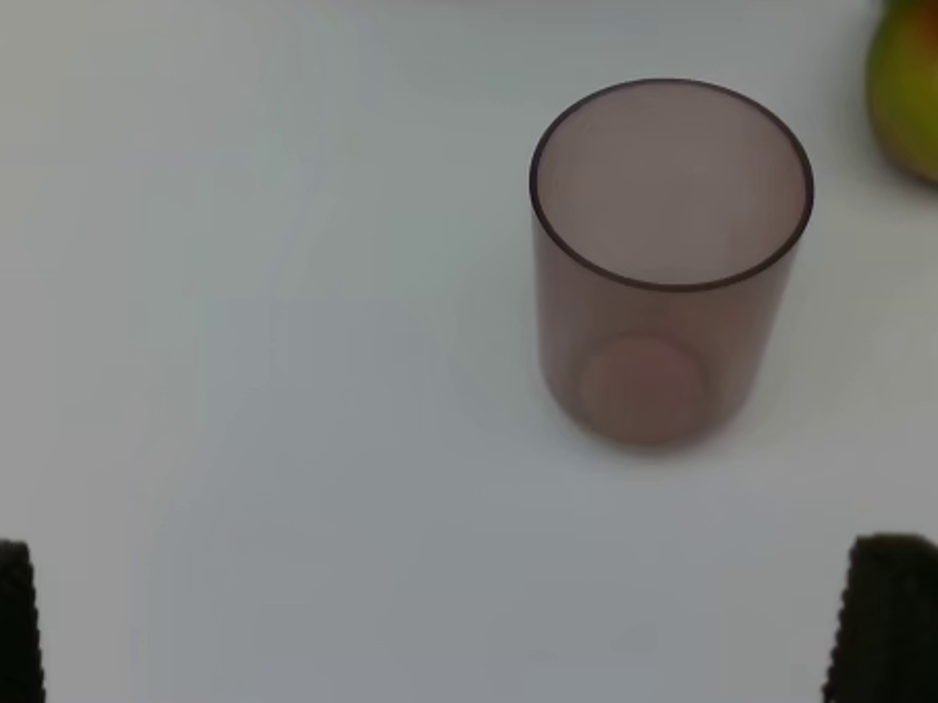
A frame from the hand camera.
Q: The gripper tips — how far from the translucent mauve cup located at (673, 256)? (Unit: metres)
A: approx 0.229 m
